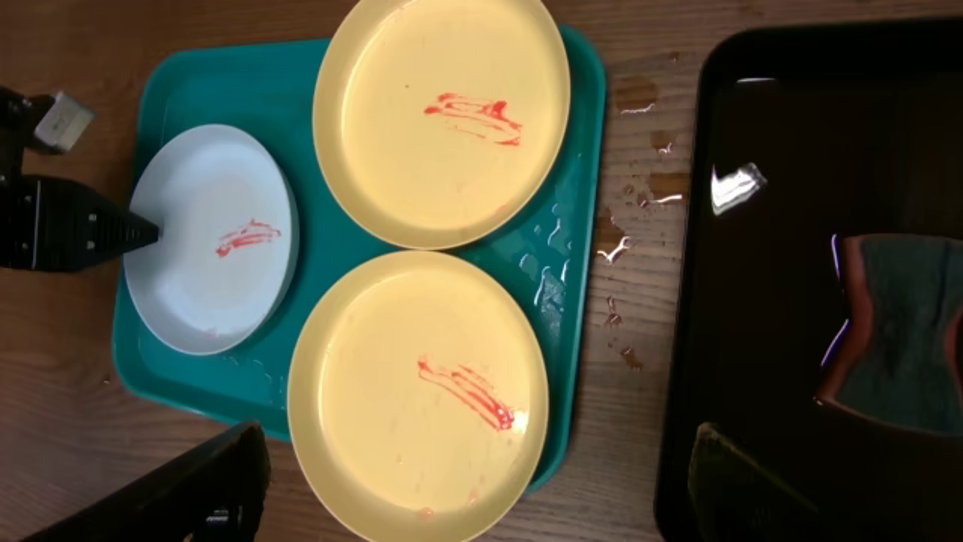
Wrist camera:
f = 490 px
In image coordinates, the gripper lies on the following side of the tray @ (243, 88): right.
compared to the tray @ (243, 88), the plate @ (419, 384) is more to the right in this shot.
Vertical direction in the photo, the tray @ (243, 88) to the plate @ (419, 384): down.
